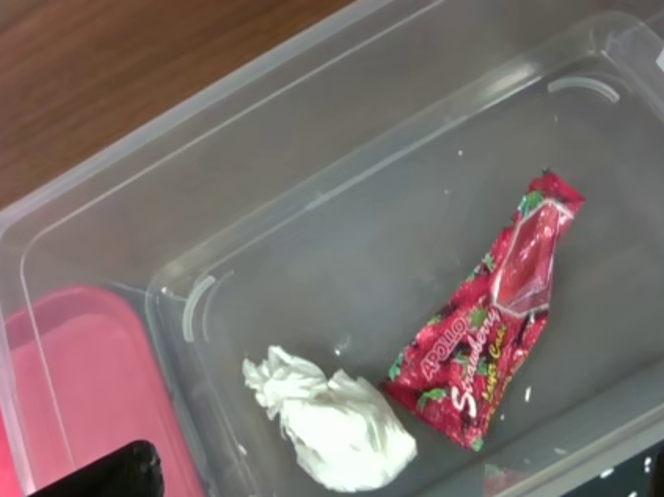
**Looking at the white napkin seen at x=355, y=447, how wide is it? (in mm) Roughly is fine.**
42

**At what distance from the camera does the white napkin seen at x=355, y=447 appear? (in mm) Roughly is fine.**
213

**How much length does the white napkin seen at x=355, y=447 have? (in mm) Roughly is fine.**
81

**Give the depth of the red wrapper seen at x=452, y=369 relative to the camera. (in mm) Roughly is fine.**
242

